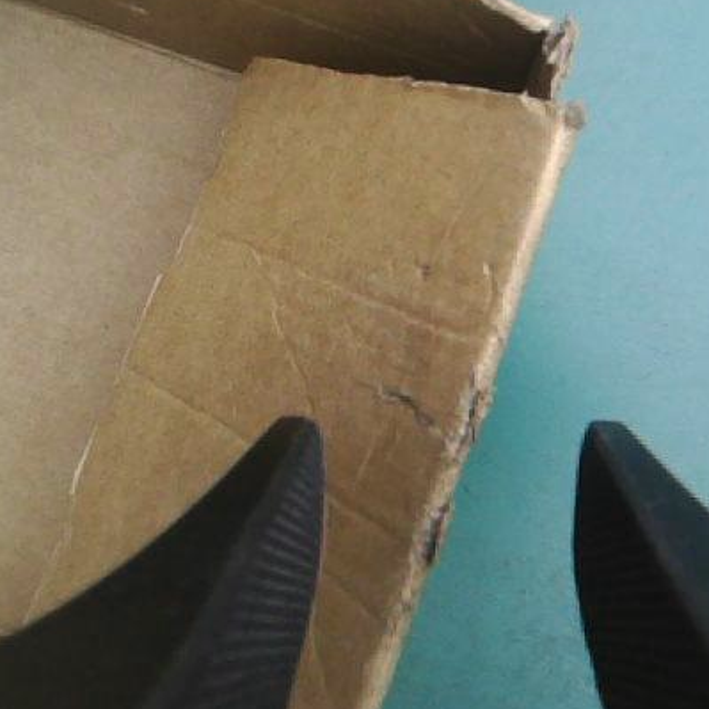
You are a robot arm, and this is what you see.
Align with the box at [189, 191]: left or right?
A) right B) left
B) left
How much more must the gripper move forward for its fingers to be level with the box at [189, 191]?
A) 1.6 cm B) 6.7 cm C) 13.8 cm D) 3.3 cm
C) 13.8 cm
